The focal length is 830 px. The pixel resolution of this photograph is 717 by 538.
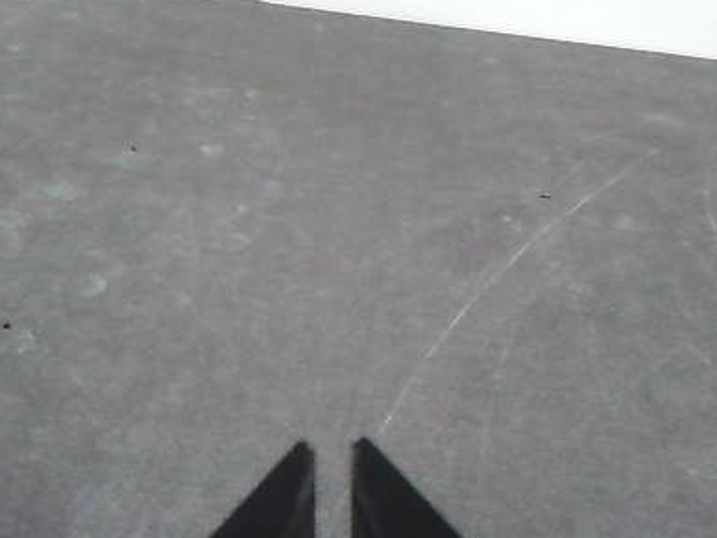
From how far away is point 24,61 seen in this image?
52.4cm

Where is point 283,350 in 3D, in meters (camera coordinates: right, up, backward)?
(-0.030, -0.032, -0.328)

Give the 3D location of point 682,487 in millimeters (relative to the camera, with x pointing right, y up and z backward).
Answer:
(115, -77, -301)

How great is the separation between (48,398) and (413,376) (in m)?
0.135

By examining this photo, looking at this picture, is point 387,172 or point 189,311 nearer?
point 189,311

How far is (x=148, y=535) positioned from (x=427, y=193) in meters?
0.264

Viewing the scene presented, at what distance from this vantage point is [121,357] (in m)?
0.309

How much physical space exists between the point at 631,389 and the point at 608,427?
2.9 centimetres

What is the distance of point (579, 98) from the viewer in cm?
61.9

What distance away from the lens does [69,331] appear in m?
0.318

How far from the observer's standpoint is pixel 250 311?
346mm

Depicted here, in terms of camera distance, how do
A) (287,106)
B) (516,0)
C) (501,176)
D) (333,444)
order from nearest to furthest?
(333,444)
(501,176)
(287,106)
(516,0)

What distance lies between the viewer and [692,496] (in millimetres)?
298

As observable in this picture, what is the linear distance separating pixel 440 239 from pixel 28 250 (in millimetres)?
194

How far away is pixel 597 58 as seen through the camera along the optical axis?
0.710 m

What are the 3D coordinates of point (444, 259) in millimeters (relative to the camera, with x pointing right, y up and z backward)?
(41, 4, -403)

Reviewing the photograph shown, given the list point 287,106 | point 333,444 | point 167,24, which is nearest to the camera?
point 333,444

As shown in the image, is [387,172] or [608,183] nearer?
[387,172]

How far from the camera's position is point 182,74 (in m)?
0.548

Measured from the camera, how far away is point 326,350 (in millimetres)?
332

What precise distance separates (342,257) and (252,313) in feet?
0.209

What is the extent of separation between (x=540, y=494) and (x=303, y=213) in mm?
193

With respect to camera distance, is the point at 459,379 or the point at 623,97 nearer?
the point at 459,379
